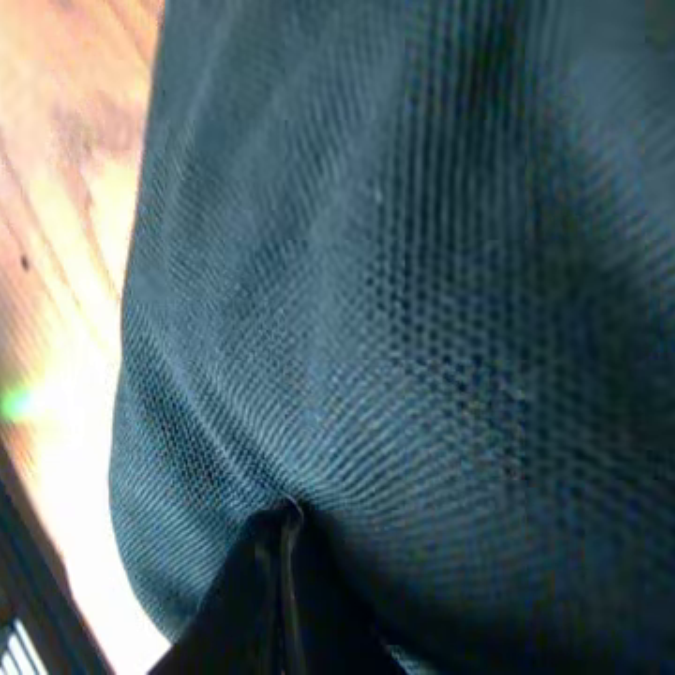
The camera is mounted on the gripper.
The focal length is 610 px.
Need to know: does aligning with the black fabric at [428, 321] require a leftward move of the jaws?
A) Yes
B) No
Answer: B)
